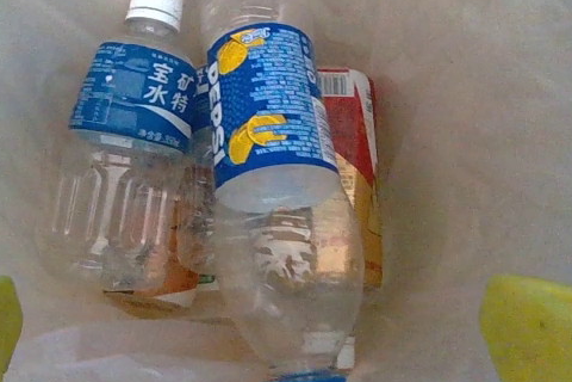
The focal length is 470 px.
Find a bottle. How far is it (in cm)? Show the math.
Position in the image: (105, 234)
Edge pixels: (69, 126), (187, 147)
Size in pixels = sqrt((187 - 69)**2 + (147 - 126)**2) = 120 px
Actual size ~ 6.1 cm
Distance = focal length * actual size / size in pixels = 470 * 6.1 / 120 = 23.9 cm
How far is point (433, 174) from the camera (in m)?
0.275
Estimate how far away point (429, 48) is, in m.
0.254
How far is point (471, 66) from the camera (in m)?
0.227
